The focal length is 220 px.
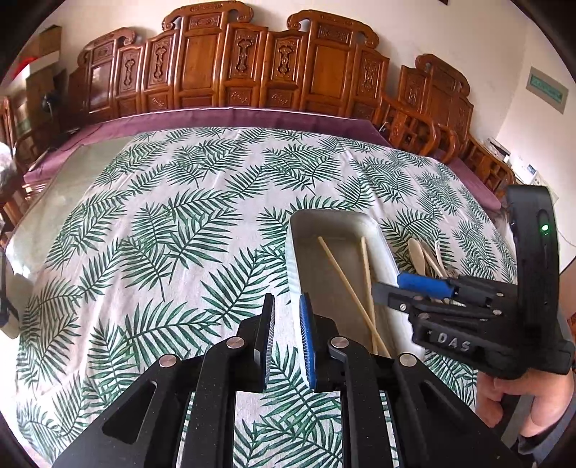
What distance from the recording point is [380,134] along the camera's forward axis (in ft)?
3.18

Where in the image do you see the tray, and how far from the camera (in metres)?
[331,214], 0.282 metres

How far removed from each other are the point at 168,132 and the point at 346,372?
25.65 inches

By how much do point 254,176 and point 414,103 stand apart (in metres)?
1.29

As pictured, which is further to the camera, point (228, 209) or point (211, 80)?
point (211, 80)

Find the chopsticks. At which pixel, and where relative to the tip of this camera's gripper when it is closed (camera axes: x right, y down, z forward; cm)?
(346, 281), offset (7.4, 1.1, 14.0)

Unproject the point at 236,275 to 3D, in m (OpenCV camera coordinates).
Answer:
(-0.061, 0.036, 0.261)

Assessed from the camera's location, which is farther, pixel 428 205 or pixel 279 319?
pixel 428 205

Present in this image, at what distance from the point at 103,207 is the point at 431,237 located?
2.031 feet

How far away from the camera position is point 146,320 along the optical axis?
204 millimetres

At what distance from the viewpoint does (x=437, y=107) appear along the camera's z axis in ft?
3.27

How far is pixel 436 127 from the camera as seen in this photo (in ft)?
2.06

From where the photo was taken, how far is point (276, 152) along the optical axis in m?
0.46

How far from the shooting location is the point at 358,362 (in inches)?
2.55

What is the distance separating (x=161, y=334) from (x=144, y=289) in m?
0.06

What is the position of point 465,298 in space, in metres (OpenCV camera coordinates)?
(0.156, 0.046, 0.143)

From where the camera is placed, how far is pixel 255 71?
88.1cm

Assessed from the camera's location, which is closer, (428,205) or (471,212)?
(428,205)

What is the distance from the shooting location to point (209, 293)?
24.0cm
